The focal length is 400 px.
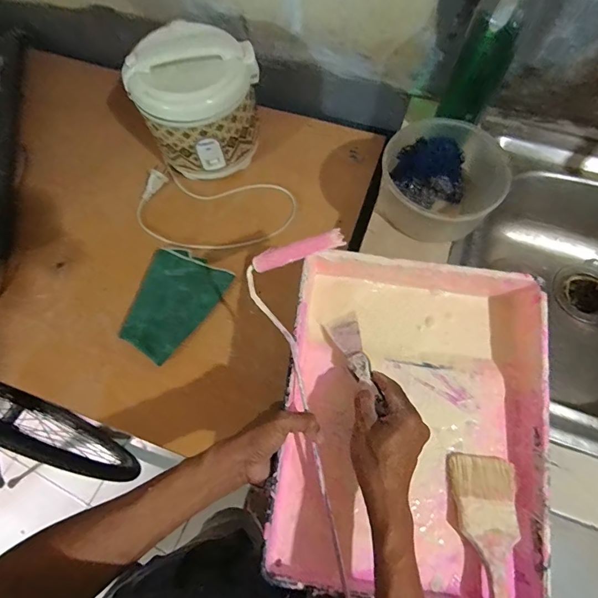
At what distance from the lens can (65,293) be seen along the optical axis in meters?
0.67

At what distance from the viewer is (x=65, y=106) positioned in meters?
0.88

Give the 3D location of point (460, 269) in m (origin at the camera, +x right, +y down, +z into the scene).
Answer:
(0.192, -0.035, 0.470)

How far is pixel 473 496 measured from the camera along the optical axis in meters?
0.41

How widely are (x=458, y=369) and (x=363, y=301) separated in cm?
14.1

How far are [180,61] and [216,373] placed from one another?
1.546 feet

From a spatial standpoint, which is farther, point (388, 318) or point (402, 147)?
point (402, 147)

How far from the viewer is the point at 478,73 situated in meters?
0.55

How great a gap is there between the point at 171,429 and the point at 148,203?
39.5 centimetres

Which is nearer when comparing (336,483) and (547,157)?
(336,483)

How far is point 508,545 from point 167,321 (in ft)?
1.72

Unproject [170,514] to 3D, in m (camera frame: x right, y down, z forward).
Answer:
(-0.120, 0.202, 0.370)

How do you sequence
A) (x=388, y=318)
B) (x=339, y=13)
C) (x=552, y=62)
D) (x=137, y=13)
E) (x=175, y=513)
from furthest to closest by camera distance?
(x=137, y=13) → (x=339, y=13) → (x=552, y=62) → (x=388, y=318) → (x=175, y=513)

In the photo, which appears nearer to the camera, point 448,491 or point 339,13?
point 448,491

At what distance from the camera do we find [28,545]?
333 millimetres

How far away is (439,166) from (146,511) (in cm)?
58.0

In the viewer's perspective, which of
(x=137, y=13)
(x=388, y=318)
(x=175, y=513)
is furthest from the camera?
(x=137, y=13)

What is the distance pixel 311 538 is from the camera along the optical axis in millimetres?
414

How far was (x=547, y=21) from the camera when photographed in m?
0.54

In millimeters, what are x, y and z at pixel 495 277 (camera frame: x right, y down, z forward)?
(230, -26, 464)

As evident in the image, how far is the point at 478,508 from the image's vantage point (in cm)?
40.9

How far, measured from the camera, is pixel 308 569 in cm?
40.1

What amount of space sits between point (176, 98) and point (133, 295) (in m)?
0.32
